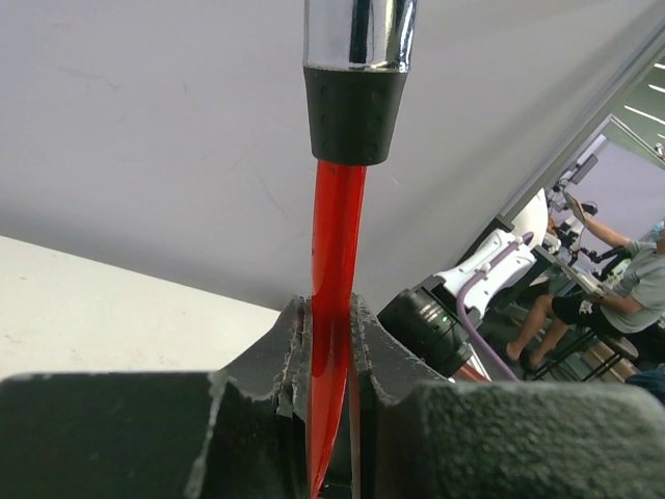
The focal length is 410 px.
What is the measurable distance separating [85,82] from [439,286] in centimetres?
56.2

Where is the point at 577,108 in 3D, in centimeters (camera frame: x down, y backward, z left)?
(-26.8, -74.6, -45.2)

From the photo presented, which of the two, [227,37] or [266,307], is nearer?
[227,37]

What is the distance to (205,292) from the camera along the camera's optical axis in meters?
0.779

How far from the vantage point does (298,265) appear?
85.5 cm

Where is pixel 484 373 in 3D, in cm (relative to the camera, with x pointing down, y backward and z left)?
(31.3, -105.6, -39.5)

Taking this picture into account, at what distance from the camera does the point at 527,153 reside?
2.573 feet

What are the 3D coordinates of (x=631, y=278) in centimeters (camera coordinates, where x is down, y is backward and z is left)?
(15.5, -254.1, -188.1)

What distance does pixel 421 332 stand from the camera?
365 mm

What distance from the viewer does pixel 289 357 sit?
0.290ft

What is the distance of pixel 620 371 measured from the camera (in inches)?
103.63

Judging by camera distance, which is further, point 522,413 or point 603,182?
point 603,182

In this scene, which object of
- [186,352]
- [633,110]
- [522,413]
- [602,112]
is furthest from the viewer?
[633,110]

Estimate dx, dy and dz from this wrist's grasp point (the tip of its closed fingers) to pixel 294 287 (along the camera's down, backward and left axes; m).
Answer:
(0.056, -0.741, 0.084)

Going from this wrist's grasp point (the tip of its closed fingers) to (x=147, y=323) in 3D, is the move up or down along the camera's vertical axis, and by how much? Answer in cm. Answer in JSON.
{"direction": "down", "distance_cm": 9.5}

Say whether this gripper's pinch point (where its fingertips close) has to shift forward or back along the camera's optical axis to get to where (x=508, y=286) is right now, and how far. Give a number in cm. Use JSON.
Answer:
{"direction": "forward", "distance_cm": 33.9}

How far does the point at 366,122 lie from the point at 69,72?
639 millimetres

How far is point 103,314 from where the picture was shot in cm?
62.5

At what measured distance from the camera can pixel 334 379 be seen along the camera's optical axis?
138mm

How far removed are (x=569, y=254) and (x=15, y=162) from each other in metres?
3.043

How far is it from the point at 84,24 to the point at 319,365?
2.023 feet

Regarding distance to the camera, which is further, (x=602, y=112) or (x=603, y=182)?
(x=603, y=182)

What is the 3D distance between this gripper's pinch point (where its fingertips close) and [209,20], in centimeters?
55.6

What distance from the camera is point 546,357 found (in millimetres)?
2871

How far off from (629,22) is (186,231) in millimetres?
837

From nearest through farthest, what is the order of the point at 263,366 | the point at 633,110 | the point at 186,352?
the point at 263,366 < the point at 186,352 < the point at 633,110

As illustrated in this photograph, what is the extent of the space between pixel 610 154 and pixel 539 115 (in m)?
2.958
